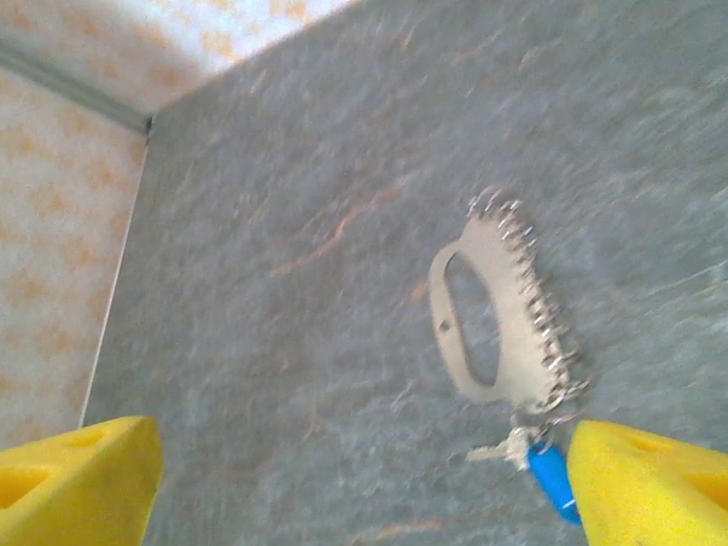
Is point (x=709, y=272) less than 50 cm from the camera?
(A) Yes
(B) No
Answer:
A
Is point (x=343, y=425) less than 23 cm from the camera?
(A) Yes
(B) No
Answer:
B
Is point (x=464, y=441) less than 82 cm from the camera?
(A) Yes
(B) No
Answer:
A
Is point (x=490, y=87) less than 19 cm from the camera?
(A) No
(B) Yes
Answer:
A
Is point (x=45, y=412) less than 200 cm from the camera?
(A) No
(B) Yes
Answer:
B
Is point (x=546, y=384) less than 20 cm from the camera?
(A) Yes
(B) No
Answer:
B
